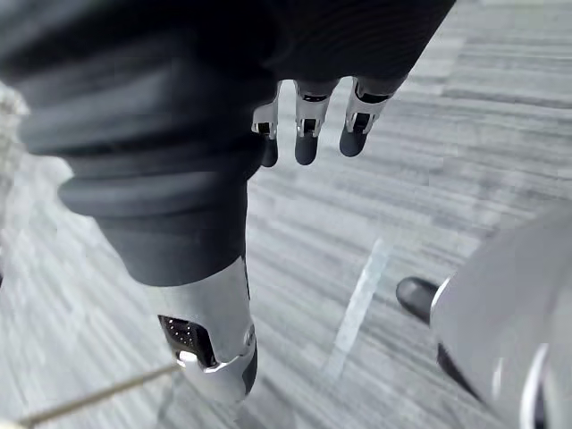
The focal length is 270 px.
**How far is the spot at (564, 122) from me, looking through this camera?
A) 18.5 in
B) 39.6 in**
A)

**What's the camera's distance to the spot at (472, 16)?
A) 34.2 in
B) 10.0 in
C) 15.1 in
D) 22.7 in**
D)

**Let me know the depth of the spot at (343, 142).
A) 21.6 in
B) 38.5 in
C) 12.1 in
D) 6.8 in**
D)

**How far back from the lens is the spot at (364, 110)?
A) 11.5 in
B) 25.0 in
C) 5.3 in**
C)

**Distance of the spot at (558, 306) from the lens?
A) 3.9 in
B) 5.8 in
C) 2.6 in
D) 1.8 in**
B)

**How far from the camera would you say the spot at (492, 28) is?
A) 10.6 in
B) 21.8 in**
B)

